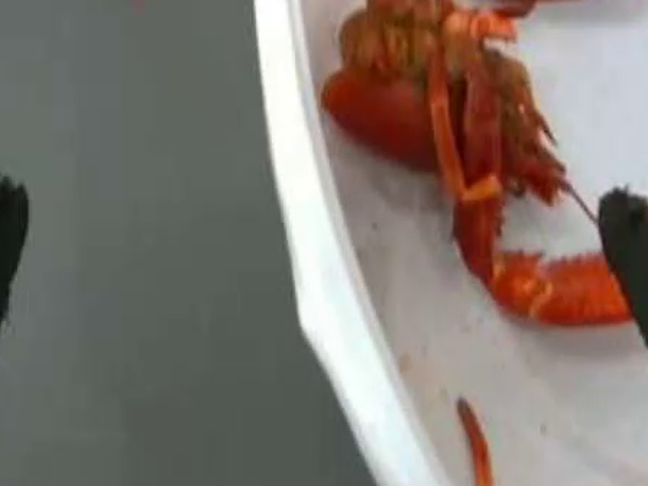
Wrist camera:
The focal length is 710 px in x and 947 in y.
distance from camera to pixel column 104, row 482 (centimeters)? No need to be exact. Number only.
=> 16
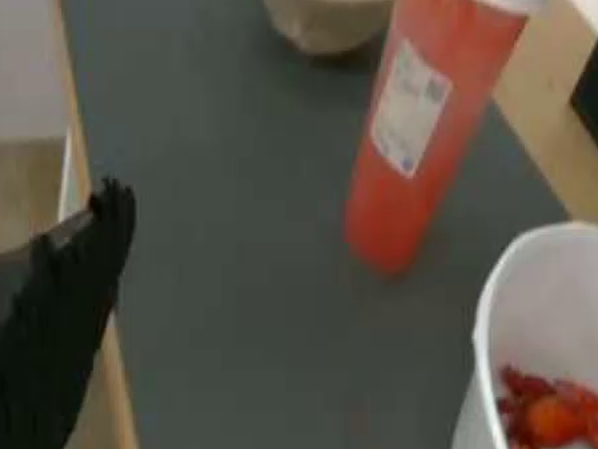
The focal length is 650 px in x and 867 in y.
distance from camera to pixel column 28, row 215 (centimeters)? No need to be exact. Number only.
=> 140
